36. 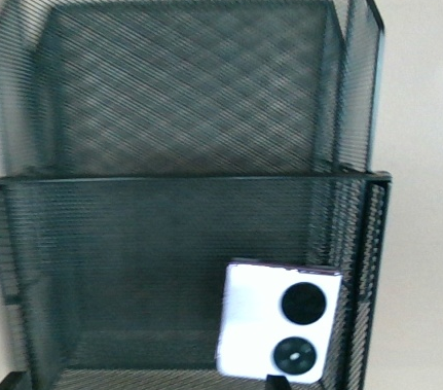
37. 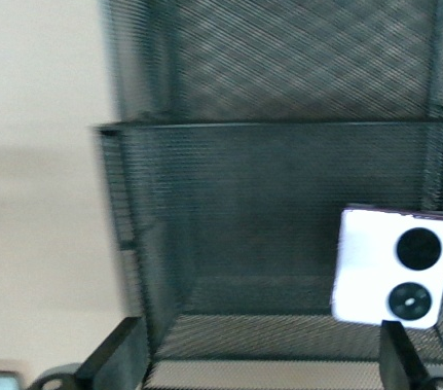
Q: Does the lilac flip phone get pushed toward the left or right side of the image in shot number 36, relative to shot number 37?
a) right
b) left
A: b)
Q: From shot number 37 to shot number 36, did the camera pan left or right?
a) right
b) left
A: a)
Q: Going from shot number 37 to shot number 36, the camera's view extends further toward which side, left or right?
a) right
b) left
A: a)
